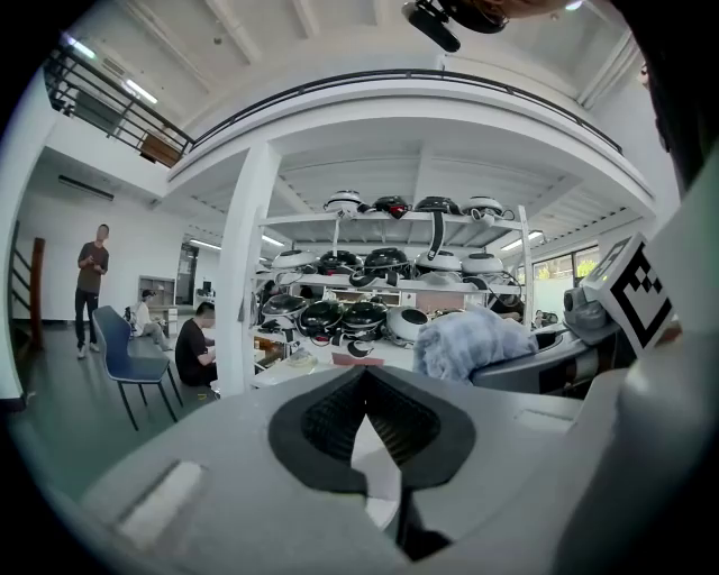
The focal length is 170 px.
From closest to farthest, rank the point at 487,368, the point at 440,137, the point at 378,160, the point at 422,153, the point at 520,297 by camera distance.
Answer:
the point at 487,368, the point at 520,297, the point at 440,137, the point at 422,153, the point at 378,160

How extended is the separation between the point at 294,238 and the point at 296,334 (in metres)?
0.975

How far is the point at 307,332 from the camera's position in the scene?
104.6cm

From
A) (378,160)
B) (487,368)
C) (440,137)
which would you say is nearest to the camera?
(487,368)

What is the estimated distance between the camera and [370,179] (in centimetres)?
199.5

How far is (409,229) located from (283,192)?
196.8cm

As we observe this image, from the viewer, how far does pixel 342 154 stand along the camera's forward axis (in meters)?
1.600

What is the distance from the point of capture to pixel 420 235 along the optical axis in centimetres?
126.2

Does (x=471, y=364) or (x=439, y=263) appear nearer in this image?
(x=471, y=364)

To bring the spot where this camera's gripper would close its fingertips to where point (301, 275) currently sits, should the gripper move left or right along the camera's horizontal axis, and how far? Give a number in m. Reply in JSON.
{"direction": "left", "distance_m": 0.390}

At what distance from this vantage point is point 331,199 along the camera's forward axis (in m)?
1.082

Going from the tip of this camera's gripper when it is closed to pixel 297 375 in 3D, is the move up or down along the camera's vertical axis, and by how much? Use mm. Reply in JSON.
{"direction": "down", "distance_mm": 697}

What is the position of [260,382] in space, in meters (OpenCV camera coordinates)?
(-0.769, 0.730, 1.058)

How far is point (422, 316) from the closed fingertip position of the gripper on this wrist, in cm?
104.8

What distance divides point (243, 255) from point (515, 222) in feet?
6.183

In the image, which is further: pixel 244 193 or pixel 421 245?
pixel 421 245

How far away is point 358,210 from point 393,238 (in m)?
0.533

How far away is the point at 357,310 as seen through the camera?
3.797 feet

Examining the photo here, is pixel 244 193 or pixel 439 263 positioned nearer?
pixel 439 263

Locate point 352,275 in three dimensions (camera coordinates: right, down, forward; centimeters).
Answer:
(-5.8, -5.4, 94.3)

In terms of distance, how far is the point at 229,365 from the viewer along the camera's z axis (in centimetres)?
101.7

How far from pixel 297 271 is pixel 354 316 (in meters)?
0.490

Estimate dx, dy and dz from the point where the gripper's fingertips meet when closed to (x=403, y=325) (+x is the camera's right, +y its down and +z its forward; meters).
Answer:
(0.244, 0.191, 0.899)

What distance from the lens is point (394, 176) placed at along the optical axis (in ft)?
6.281

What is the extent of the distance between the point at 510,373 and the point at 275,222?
1356 mm

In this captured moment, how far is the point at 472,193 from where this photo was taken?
1973 mm

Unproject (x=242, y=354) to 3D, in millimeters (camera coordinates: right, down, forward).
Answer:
(-941, 540, 1110)
